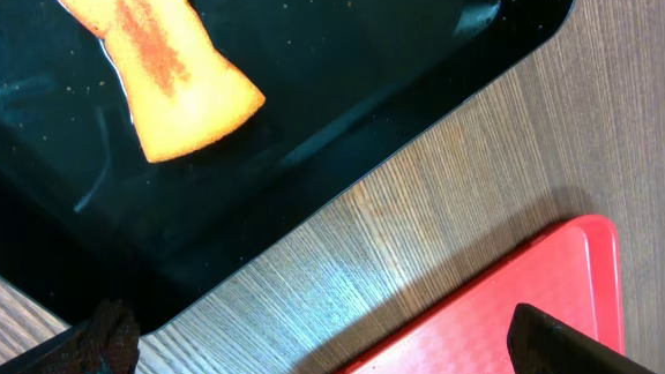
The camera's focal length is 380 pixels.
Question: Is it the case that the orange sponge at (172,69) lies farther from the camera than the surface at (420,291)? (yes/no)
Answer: No.

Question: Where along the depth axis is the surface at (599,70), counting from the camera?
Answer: Roughly 261 millimeters.

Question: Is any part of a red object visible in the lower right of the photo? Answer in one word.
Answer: Yes

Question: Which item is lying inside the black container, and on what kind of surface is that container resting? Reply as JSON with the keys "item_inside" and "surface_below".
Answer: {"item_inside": "orange sponge-like object", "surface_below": "wood-grain surface"}

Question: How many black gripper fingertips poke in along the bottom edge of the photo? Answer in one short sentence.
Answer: There are two black gripper fingertips.

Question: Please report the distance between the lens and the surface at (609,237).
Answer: Depth: 306 millimeters.

